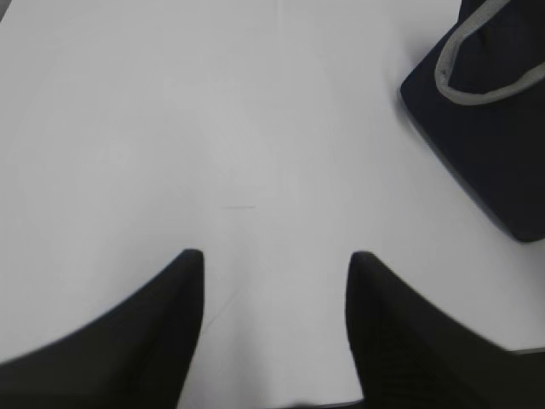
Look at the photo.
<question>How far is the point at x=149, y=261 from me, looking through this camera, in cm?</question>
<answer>40.8 centimeters</answer>
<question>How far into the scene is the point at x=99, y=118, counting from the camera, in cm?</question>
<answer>52.2 centimeters</answer>
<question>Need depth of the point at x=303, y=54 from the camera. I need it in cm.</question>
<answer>61.4 centimeters</answer>
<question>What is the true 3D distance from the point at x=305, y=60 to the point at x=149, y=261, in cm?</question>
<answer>36.3 centimeters</answer>
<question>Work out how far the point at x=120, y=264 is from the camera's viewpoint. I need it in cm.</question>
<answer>40.5 centimeters</answer>
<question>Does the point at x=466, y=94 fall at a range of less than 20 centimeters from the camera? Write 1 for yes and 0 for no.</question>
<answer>0</answer>
